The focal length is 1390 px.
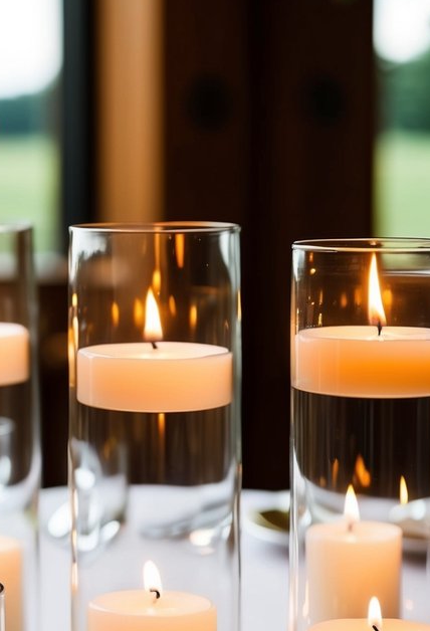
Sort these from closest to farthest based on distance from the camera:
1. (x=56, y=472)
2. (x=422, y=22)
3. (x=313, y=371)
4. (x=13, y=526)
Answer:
1. (x=313, y=371)
2. (x=13, y=526)
3. (x=56, y=472)
4. (x=422, y=22)

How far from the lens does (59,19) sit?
3082 mm

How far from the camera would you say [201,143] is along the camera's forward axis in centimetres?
310

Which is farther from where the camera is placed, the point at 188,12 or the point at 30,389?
the point at 188,12

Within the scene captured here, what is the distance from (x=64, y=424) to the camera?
301 cm

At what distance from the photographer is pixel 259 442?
3181mm

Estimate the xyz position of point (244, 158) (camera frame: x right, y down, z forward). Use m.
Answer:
(0.07, -0.35, 3.19)

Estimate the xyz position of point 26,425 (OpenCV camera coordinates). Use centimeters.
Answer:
(-15, 9, 110)

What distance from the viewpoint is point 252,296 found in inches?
126

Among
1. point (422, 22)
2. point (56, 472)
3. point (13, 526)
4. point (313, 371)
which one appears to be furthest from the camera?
point (422, 22)

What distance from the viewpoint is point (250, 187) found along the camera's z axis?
3.22 m

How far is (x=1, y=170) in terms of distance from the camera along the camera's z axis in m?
3.03

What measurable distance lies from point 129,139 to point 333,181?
518 mm

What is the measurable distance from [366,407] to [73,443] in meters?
0.21

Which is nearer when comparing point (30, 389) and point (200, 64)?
point (30, 389)

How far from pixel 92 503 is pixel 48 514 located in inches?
24.2

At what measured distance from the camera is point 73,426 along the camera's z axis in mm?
927

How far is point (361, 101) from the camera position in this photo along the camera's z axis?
131 inches

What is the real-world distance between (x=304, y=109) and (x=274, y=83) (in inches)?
3.7

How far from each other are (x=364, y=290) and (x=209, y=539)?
0.68 feet

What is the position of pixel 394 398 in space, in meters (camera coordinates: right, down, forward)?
(0.10, 0.05, 0.82)

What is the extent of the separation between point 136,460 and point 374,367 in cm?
18

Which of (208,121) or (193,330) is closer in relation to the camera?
(193,330)
